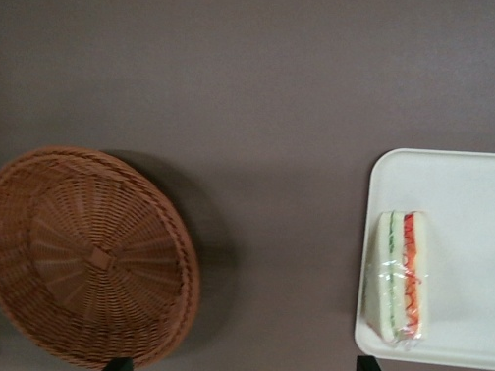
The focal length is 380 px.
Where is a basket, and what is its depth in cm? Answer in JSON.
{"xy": [84, 254], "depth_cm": 49.9}
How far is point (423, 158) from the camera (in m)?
0.422
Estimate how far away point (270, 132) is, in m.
0.438
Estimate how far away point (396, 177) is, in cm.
43.2
